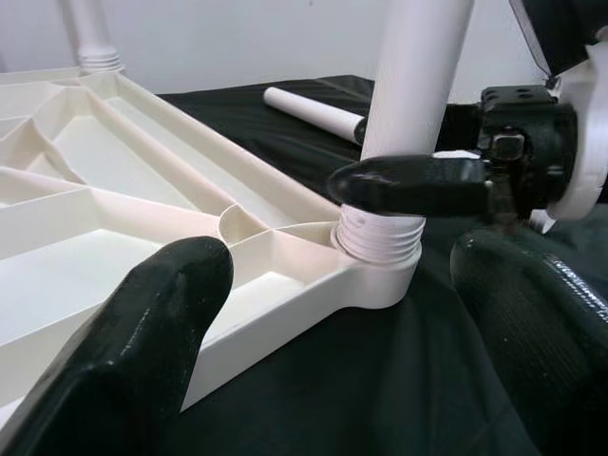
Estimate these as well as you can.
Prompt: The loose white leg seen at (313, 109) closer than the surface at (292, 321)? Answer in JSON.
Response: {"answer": false}

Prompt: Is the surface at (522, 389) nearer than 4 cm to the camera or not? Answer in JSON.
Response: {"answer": false}

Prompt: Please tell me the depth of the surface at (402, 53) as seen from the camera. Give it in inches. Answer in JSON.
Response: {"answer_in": 6.4}

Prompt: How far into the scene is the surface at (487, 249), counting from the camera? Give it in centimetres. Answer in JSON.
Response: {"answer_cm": 8.5}

